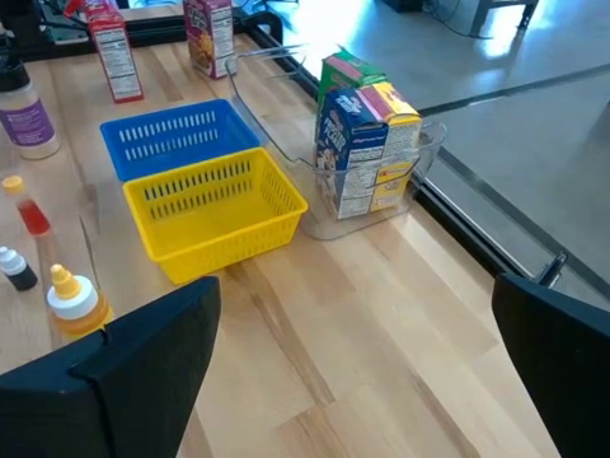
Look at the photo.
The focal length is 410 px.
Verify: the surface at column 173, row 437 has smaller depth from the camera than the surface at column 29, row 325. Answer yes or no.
yes

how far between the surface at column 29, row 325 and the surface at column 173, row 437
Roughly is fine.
358 mm

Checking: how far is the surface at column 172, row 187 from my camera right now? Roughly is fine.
440 mm

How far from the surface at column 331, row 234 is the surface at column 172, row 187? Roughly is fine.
176 mm

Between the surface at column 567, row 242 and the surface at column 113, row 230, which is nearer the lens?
the surface at column 113, row 230

